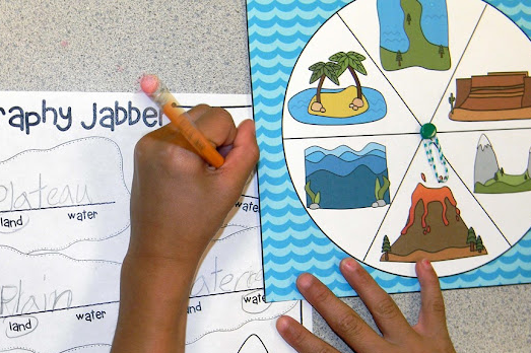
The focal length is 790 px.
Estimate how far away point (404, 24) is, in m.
0.50
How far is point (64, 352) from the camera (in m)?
0.47
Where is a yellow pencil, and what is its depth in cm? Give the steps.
Pixel: (180, 119)
Opposite edges: (143, 75), (219, 166)
Size in pixels = √((219 - 143)² + (166 - 75)²) = 119 px
Real size ≈ 6.4 cm
Distance = focal length · real size / size in pixels = 790 · 6.4 / 119 = 42.5 cm
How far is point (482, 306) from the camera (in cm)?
49.8
